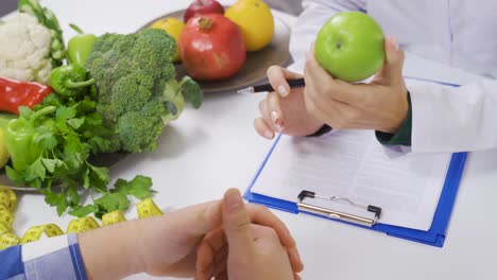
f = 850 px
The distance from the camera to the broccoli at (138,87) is 104.6 centimeters.
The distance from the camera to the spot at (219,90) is 113.1 centimeters.
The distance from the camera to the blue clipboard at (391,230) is 90.2 centimeters.
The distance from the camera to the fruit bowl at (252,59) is 119.3 centimeters.
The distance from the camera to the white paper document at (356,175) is 97.1 centimeters.
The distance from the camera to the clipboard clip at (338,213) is 92.2 centimeters.
